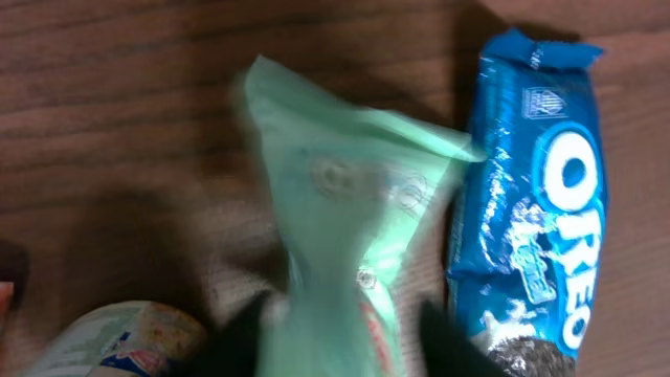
[request] Which direction, left or right, do you sweep the blue Oreo pack to get it closer to the gripper, as the camera sees it?
[reply] left
[request] Pushing the blue Oreo pack from its right side in the image, would it travel toward the edge or the middle of the photo?
[reply] the middle
